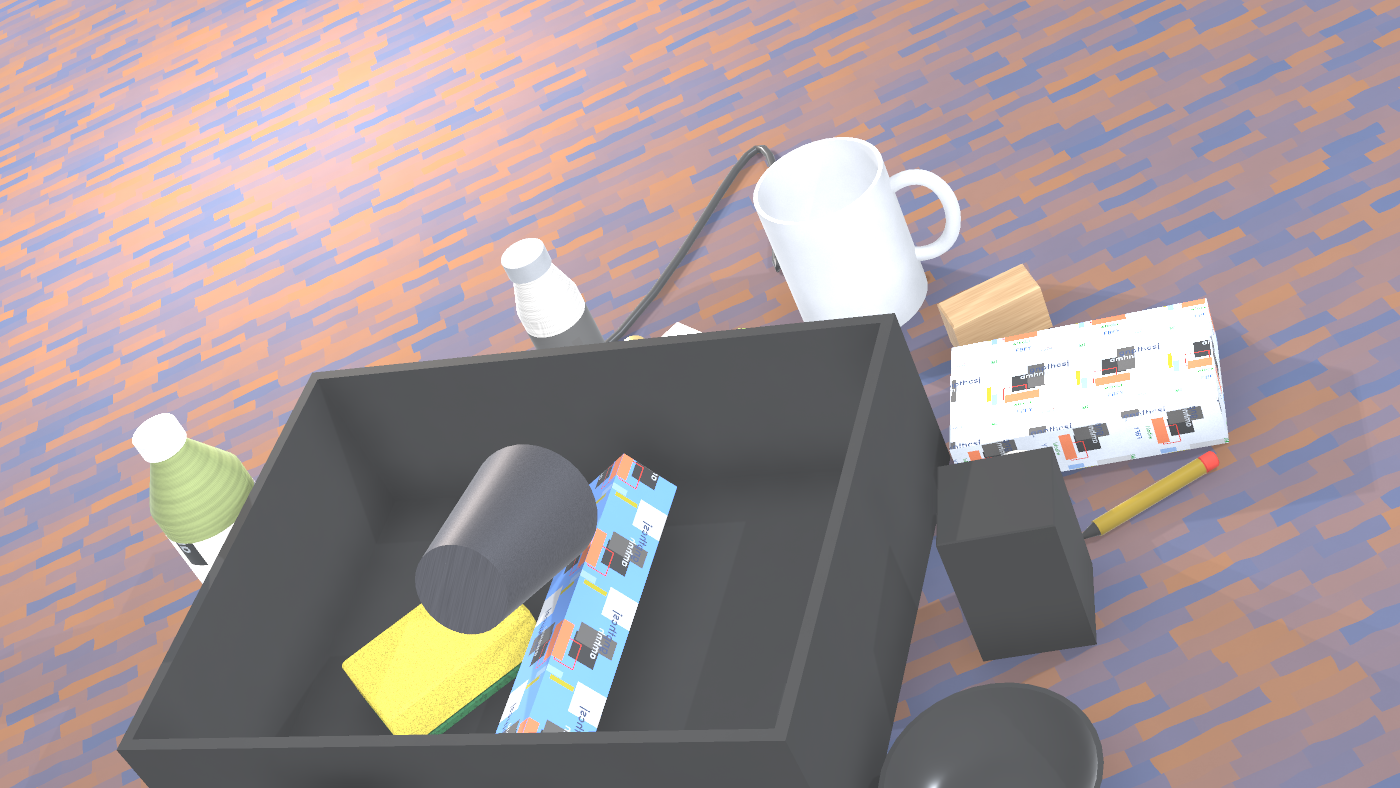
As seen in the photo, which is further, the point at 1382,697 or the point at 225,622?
the point at 225,622

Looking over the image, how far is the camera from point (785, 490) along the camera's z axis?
1.286 m

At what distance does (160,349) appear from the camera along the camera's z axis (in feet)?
5.468

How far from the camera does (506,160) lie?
169.1 centimetres

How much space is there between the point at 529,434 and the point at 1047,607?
0.383m

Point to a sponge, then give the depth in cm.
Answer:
[436,670], 122.6 cm

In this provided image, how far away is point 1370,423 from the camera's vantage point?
3.816ft

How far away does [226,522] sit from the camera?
4.232 ft

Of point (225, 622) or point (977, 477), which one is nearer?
point (977, 477)

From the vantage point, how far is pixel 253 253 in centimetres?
172.4

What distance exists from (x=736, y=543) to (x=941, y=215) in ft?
1.017

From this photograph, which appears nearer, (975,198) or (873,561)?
(873,561)

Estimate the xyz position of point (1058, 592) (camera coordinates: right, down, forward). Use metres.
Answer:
(0.189, 0.104, 1.091)

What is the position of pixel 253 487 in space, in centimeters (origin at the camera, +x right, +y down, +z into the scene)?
(-27.6, 5.8, 128.1)

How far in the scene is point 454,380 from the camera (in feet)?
4.298

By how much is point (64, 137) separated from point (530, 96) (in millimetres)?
537

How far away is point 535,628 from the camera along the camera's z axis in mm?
1225

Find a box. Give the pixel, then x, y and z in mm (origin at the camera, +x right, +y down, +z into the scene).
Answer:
[1092,389], at (229, -3, 1209)

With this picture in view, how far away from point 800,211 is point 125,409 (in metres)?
0.581
